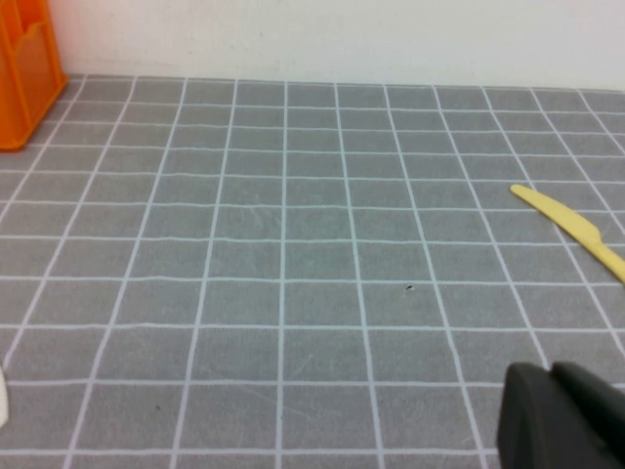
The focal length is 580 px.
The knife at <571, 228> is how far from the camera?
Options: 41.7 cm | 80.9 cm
41.7 cm
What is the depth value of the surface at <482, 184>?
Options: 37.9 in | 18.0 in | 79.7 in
18.0 in
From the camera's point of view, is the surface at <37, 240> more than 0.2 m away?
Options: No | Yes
Yes
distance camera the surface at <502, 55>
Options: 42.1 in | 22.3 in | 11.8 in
22.3 in
